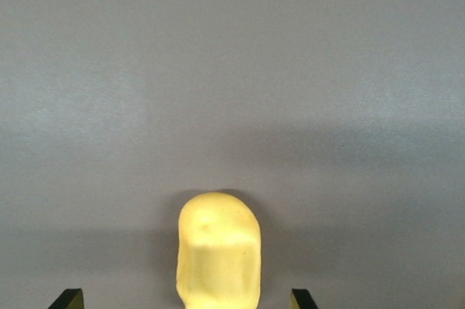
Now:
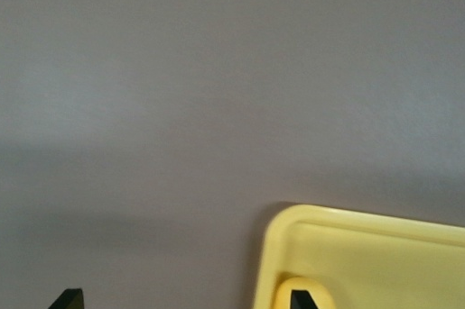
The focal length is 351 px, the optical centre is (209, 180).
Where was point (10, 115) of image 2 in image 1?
[129, 195]
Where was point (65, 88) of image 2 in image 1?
[212, 153]
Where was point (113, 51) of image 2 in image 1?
[283, 99]
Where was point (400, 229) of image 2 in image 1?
out of view
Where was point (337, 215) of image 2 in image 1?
out of view
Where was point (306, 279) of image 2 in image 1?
out of view
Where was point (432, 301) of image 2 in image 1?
out of view
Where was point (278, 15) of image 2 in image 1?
out of view
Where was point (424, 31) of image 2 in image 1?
out of view
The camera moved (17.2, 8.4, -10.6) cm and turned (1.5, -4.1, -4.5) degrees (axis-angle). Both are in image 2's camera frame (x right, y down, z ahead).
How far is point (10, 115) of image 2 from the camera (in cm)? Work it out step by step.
In image 1: (129, 195)
Lens distortion: small
Corrected for the turn = (129, 195) rotated by (-1.5, 4.1, 4.5) degrees = (154, 199)
Disparity in x = 154 − 10 = 144 px
Pixels from centre = 154 − 209 = -55 px
Depth = (focal length × move right − pixels from centre × move ahead) ÷ disparity = (351 × 17.2 − (-55) × (-10.6)) ÷ 144 = (6037.2 − 583) ÷ 144 = 5454.2 ÷ 144 = 37.9 cm
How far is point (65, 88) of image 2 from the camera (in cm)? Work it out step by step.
In image 1: (212, 153)
Lens distortion: small
Corrected for the turn = (212, 153) rotated by (-1.5, 4.1, 4.5) degrees = (239, 163)
Disparity in x = 239 − 65 = 174 px
Pixels from centre = 239 − 209 = 30 px
Depth = (focal length × move right − pixels from centre × move ahead) ÷ disparity = (351 × 17.2 − 30 × (-10.6)) ÷ 174 = (6037.2 − (-318)) ÷ 174 = 6355.2 ÷ 174 = 36.5 cm
